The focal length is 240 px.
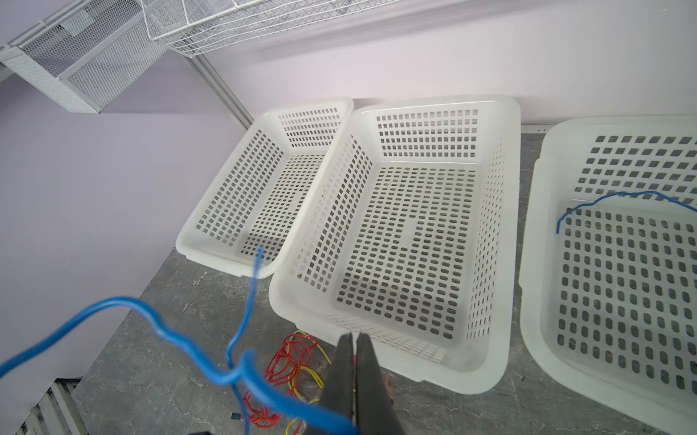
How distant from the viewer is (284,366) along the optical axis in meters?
0.36

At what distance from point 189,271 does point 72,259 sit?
0.22 m

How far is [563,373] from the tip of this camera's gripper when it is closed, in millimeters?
190

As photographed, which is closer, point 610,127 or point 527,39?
point 610,127

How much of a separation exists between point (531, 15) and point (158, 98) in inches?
30.09

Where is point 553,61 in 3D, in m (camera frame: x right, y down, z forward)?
(0.294, -0.202, 0.358)

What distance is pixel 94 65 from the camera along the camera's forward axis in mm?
385

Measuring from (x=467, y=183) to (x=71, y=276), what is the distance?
31.47 inches

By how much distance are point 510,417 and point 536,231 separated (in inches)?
7.24

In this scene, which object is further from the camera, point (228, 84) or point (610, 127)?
point (228, 84)

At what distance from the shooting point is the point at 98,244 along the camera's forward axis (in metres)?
0.54

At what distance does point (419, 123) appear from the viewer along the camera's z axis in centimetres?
40.7

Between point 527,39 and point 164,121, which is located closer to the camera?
point 527,39

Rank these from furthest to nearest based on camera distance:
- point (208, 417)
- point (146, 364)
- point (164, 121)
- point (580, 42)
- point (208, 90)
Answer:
point (208, 90), point (164, 121), point (146, 364), point (208, 417), point (580, 42)

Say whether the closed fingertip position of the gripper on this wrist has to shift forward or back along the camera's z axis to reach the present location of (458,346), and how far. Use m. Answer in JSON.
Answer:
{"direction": "forward", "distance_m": 0.194}

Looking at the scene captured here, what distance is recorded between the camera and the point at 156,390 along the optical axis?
0.42 metres

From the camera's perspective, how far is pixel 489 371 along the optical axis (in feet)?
0.64

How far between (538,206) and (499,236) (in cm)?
4.7

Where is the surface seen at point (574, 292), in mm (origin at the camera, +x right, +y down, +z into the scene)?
(253, 90, 279)

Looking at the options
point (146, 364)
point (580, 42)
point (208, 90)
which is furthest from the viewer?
point (208, 90)

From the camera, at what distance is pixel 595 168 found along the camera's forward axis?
0.961 ft

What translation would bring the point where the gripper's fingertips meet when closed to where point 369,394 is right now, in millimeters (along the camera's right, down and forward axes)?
(6, -5, -30)

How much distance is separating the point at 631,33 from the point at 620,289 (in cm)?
29.6

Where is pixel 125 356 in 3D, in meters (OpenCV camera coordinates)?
(-0.454, 0.278, 0.489)

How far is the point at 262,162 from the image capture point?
574 millimetres

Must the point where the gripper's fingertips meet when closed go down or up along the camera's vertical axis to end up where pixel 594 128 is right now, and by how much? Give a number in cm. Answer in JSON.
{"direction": "up", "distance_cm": 13.3}

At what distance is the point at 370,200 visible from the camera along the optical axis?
0.45 m
